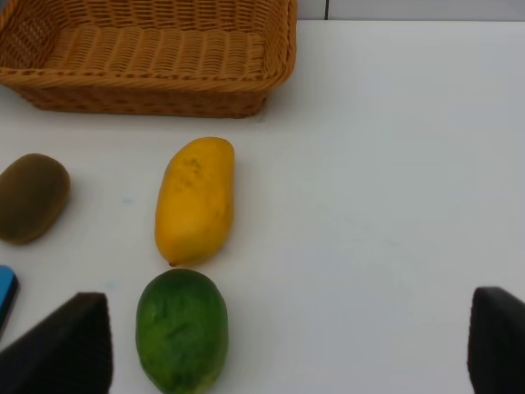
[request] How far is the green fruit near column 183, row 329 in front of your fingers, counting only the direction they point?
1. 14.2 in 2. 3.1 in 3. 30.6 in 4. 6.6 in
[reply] 4
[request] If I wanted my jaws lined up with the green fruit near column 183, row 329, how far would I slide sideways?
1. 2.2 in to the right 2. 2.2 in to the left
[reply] 2
